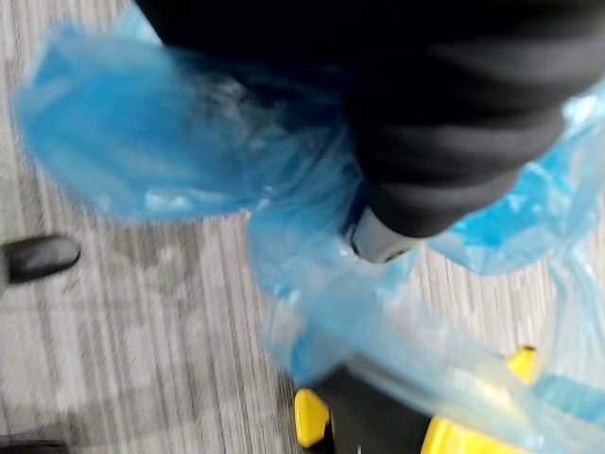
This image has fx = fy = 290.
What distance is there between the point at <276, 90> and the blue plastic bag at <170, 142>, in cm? approximately 3.7 centimetres
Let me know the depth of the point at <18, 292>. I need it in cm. approximately 45.3 centimetres
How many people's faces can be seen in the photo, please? None.
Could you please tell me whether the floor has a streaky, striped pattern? Yes, it does.
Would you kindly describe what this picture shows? A blurry close-up shows crumpled translucent blue plastic around a ribbed black object with a pale tip, above a streaky grey floor with black and yellow parts near the bottom edge.
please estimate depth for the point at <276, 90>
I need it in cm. approximately 7.1 centimetres
